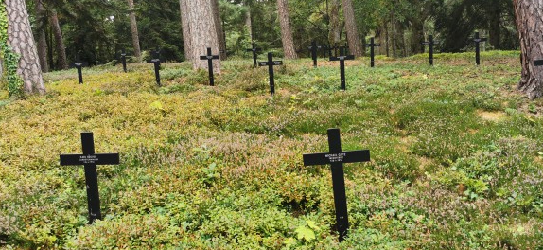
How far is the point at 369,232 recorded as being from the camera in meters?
5.51

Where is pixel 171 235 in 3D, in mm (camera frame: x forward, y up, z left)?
(5359, -1392, 1258)

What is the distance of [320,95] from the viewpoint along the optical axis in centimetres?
1355

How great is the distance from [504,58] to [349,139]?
15689mm

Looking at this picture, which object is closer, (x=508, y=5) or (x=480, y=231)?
(x=480, y=231)

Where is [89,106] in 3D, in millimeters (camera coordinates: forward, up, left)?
(12376, 531, 5251)

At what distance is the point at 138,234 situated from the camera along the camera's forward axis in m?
5.39

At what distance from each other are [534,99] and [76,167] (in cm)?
1155

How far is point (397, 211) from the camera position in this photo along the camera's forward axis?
19.6 feet

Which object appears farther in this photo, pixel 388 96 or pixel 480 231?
pixel 388 96

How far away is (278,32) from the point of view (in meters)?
45.1

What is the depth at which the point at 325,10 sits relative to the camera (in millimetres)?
47245

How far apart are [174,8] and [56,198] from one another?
34.5 metres

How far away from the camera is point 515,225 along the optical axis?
213 inches

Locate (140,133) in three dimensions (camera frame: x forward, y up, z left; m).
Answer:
(9.77, -0.19, 2.99)

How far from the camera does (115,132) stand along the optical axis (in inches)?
384

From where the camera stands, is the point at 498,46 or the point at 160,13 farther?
the point at 160,13

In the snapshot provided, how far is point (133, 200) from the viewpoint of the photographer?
20.8 ft

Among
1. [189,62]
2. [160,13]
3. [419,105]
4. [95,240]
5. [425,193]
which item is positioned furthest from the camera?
[160,13]

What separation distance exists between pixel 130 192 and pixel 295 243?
2.82 metres

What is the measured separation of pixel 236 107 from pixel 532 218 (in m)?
8.24

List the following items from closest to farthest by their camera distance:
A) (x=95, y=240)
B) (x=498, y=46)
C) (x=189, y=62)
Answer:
(x=95, y=240)
(x=189, y=62)
(x=498, y=46)

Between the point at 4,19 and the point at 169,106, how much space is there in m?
6.66
